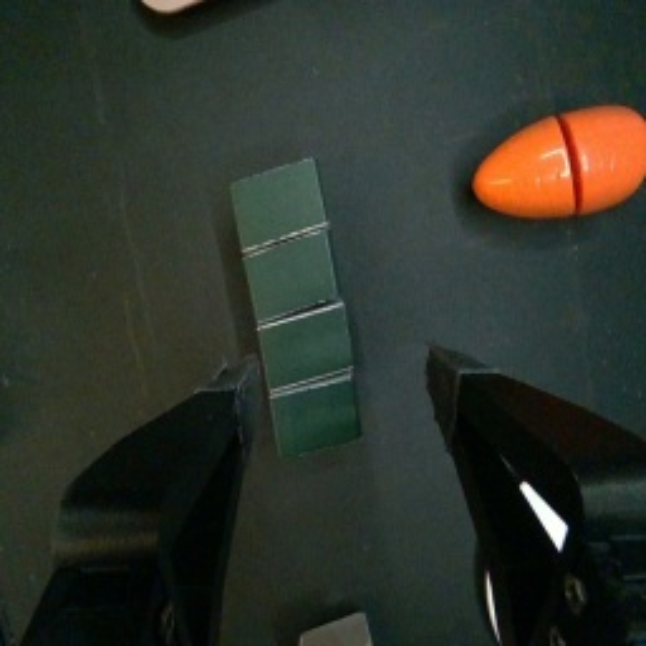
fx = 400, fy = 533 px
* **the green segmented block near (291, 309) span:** 34 mm
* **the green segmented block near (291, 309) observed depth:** 165 mm
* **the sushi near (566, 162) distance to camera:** 176 mm
